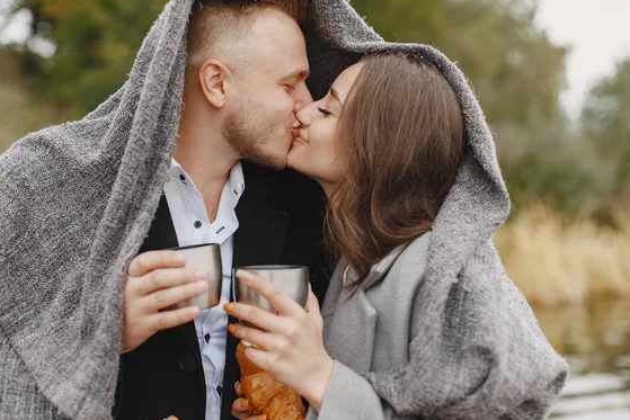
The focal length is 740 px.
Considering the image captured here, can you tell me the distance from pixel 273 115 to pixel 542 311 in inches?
333

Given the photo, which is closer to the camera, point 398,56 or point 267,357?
point 267,357

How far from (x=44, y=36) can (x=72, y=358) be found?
19967 millimetres

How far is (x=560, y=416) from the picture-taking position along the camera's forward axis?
631 centimetres

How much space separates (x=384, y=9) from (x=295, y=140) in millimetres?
15055

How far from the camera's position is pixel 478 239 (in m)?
2.21

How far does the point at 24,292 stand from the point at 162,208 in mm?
537

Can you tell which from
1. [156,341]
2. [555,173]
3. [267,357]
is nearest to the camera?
[267,357]

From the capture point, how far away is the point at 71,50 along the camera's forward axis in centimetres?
1770

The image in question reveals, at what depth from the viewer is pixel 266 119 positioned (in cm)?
278

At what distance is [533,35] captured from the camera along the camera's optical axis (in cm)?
2361

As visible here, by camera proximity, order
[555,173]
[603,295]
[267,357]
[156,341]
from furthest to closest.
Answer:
[555,173] > [603,295] > [156,341] > [267,357]

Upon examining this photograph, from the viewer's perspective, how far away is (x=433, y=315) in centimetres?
205

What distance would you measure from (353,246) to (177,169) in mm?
703

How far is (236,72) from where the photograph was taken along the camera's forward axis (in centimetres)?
284

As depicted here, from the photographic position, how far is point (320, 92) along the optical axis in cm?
312

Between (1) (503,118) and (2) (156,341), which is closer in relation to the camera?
(2) (156,341)

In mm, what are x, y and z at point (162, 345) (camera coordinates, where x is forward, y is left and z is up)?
(2473, 510, -454)

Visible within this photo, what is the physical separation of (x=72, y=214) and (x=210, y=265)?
2.01 feet

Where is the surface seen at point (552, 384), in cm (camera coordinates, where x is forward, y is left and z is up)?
(216, -69, -51)

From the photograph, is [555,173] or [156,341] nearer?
[156,341]

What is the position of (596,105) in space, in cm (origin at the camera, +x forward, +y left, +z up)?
(2516, -955, 355)

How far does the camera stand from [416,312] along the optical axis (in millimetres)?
2199
